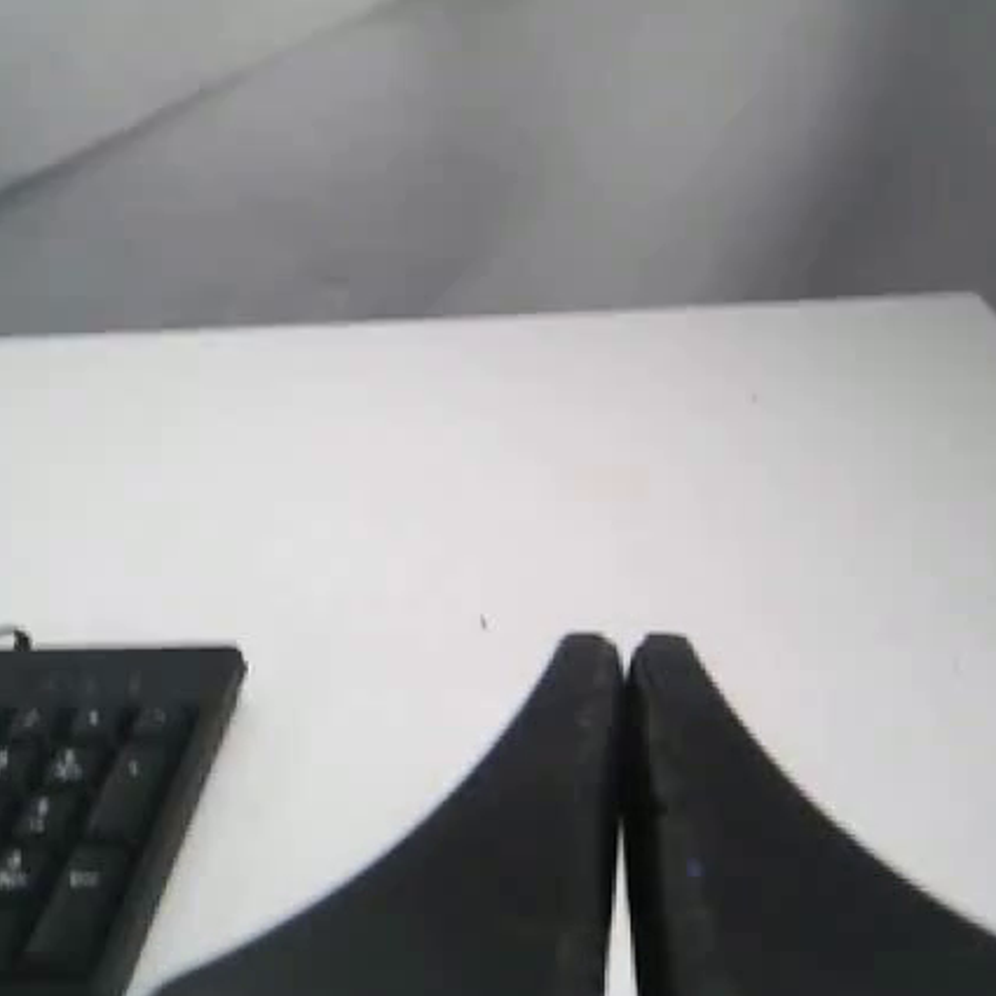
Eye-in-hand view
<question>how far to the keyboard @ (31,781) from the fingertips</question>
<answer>about 29.5 cm</answer>
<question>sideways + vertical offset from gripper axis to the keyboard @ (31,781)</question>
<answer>left 17.3 cm, then down 14.0 cm</answer>
